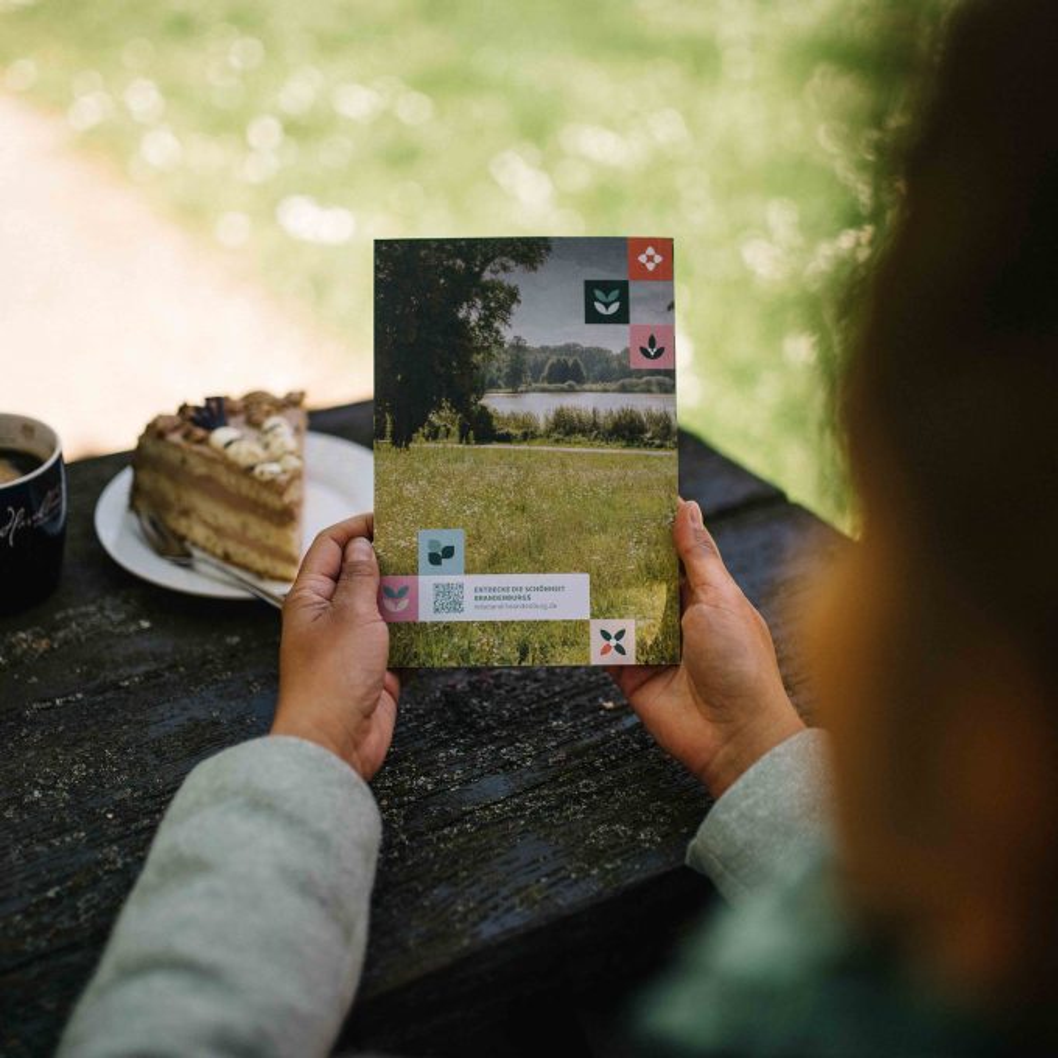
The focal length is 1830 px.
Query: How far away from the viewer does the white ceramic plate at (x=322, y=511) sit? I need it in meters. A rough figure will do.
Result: ~1.17 meters.
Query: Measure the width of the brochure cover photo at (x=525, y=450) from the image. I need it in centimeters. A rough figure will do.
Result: ~15 centimeters.
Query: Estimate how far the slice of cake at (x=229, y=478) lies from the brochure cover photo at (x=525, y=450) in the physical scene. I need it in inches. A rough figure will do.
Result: ~14 inches.
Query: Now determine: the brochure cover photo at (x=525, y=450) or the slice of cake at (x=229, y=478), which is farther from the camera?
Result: The slice of cake.
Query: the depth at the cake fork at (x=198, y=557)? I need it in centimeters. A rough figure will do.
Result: ~107 centimeters.
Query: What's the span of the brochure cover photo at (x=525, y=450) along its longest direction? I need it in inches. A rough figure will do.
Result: ~9 inches.
